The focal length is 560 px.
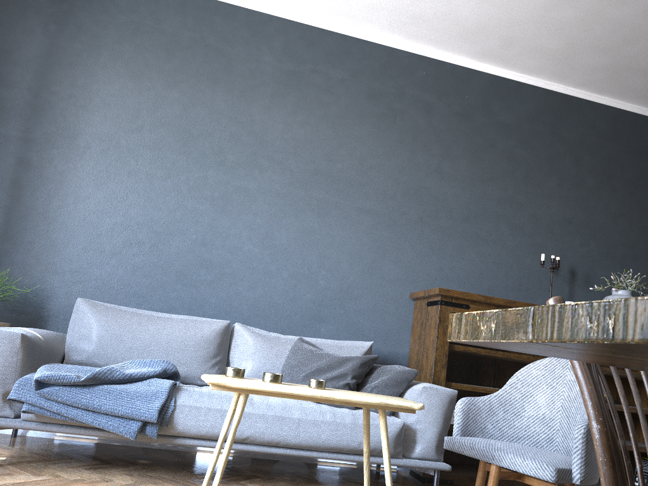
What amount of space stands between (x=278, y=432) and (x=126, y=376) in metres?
0.74

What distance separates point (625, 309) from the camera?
0.37m

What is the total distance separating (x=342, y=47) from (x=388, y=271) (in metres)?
1.64

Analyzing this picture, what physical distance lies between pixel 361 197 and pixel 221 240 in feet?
3.30

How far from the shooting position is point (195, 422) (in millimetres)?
2500

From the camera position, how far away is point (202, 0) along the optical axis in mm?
3820

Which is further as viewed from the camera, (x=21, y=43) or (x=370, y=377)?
(x=21, y=43)

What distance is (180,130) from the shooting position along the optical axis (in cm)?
365

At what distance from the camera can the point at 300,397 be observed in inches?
75.0

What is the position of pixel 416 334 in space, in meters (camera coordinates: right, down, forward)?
(0.61, 0.55, 3.73)

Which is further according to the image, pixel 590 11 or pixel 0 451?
pixel 590 11

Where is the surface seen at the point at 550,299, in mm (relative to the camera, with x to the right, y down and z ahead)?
(372, 78, 923)

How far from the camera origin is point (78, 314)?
3.05 meters

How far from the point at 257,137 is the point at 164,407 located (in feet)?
6.44

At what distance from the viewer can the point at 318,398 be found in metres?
1.92

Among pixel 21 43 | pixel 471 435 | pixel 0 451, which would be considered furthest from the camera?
pixel 21 43

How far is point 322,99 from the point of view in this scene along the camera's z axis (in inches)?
155

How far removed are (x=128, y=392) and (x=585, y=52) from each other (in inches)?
145

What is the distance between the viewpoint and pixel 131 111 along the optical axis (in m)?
3.60

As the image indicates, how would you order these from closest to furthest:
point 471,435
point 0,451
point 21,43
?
point 471,435 → point 0,451 → point 21,43

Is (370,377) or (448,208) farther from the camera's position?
(448,208)

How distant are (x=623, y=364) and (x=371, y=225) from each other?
3309 mm

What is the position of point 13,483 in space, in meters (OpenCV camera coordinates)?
(-1.24, 0.93, 2.25)
